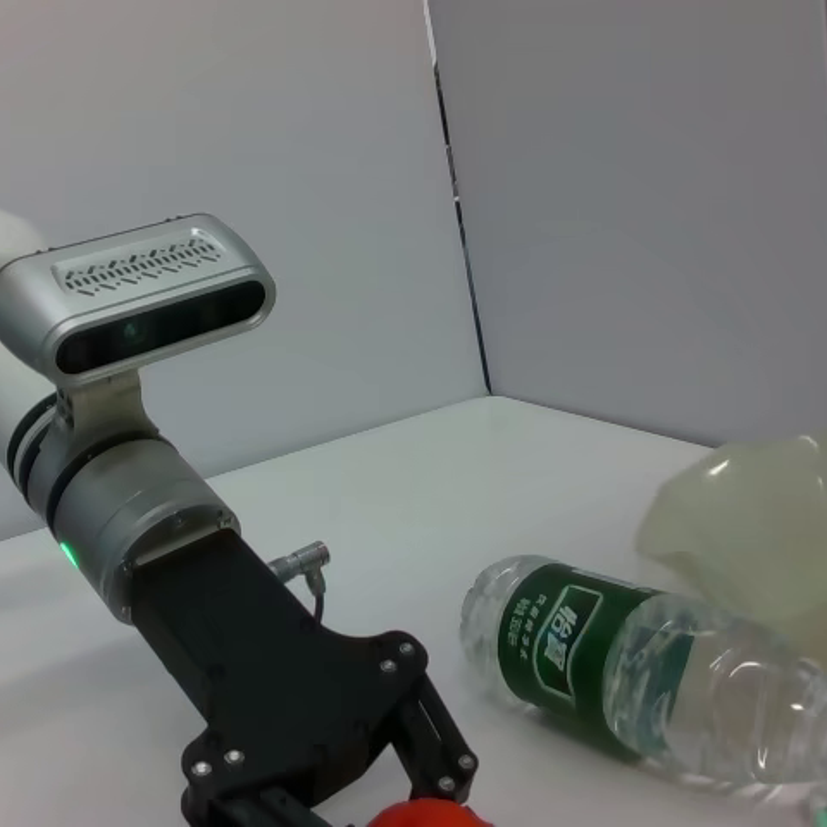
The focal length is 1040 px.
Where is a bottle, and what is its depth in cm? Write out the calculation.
Position in the image: (671, 676)
Edges: (627, 747), (686, 599)
Apparent span = sqrt((686 - 627)^2 + (747 - 599)^2) = 159 px
Real span ≈ 5.8 cm
Depth = focal length * real span / apparent span = 1040 * 5.8 / 159 = 37.9 cm
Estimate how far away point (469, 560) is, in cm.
60.7
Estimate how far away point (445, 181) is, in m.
0.925
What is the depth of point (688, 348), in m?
0.707
